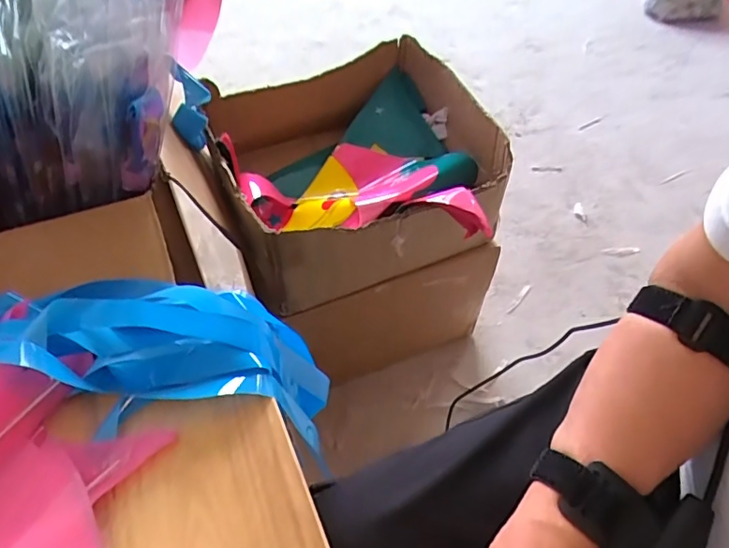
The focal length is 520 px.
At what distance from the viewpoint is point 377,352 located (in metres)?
0.946

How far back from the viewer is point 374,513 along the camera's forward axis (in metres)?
0.375

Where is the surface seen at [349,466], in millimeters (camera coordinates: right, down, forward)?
(-25, 337, 915)

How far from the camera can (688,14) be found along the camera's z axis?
1.745 meters

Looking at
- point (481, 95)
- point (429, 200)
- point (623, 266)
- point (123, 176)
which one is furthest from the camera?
point (481, 95)

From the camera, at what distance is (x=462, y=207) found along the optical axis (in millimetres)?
668

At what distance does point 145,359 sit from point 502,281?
0.871 metres

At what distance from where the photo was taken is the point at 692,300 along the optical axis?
30.1cm

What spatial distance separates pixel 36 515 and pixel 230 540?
136 millimetres

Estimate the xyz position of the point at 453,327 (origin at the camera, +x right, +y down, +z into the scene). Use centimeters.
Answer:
(16.8, 10.0, 98.5)

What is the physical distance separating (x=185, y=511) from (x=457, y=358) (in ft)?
2.317

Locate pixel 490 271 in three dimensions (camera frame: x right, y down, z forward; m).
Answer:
(0.216, -0.004, 0.896)

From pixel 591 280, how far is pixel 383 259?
24.15 inches

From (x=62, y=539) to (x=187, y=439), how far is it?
0.318ft

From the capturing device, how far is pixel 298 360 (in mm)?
514

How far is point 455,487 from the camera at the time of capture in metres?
0.374

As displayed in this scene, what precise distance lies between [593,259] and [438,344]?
1.445 feet

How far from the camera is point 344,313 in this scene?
81.8 cm

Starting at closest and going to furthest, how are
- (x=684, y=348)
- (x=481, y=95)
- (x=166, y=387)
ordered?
(x=684, y=348) → (x=166, y=387) → (x=481, y=95)

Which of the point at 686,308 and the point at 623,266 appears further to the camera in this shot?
the point at 623,266

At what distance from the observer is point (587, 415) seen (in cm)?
30.6

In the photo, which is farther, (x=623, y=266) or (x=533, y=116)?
(x=533, y=116)

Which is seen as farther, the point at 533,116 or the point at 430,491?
the point at 533,116
